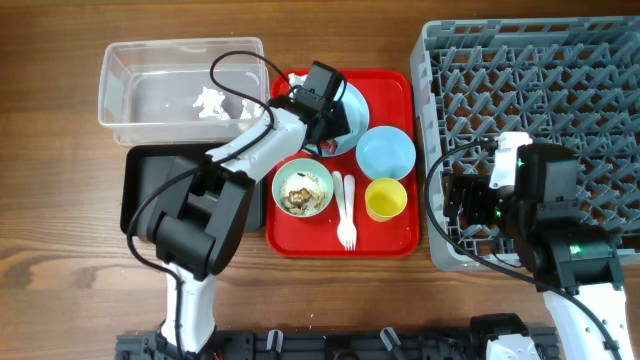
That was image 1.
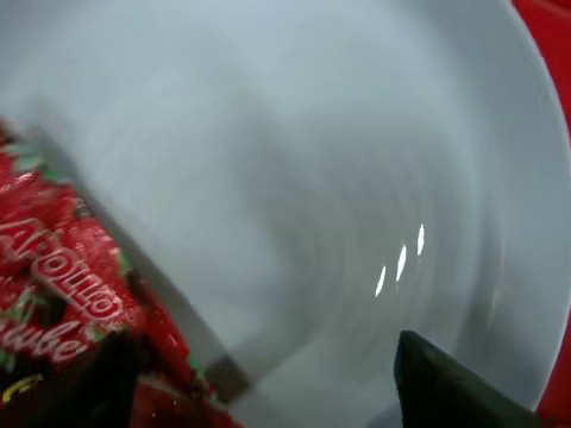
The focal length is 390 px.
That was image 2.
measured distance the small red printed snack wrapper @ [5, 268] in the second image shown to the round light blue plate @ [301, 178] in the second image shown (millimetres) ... 77
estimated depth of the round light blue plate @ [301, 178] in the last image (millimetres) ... 112
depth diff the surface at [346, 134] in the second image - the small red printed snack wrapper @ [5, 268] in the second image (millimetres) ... 33
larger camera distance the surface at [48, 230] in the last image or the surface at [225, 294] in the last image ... surface at [225, 294] in the last image
